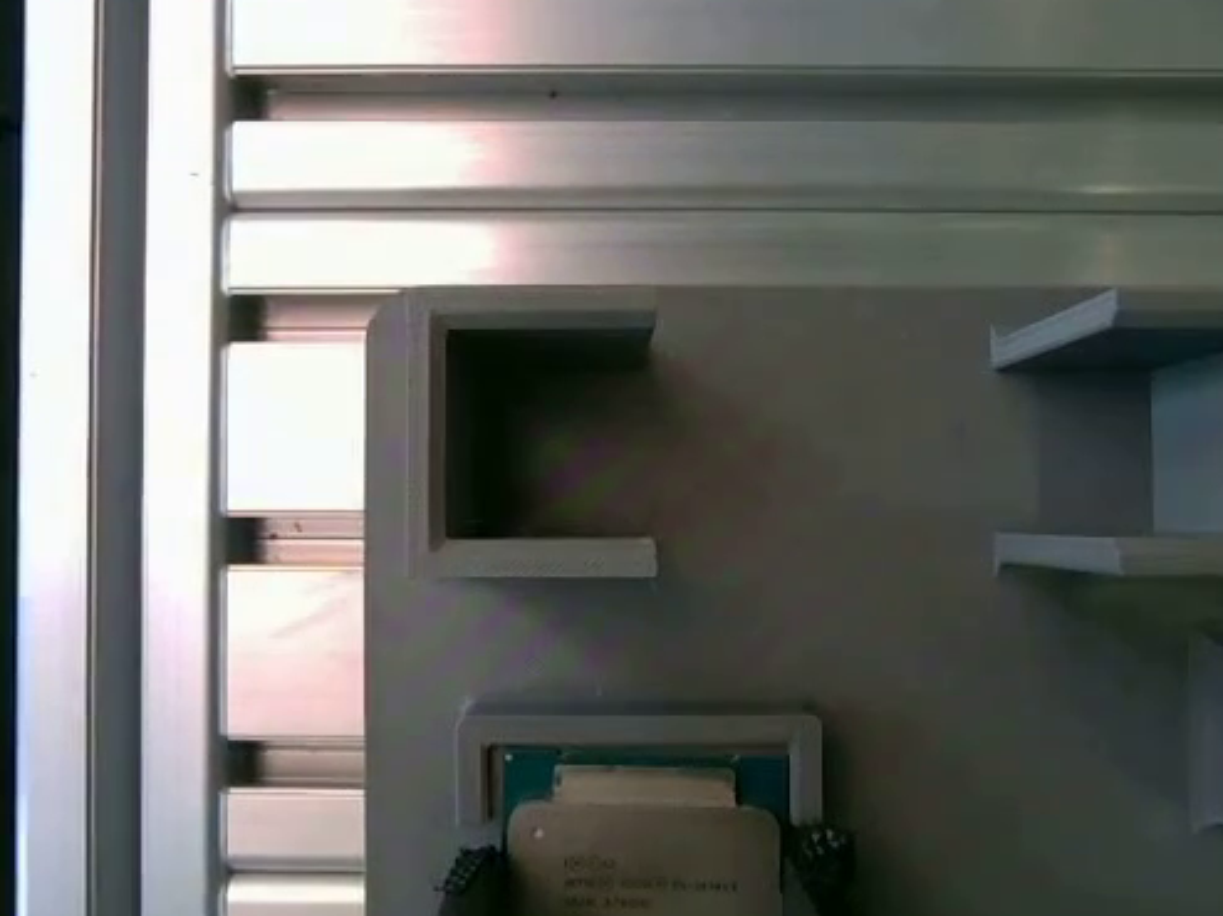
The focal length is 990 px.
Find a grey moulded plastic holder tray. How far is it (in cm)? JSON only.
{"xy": [1204, 414], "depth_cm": 15.2}
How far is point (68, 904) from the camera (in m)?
0.17
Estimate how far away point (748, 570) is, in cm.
16.8
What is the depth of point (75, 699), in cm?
17.5
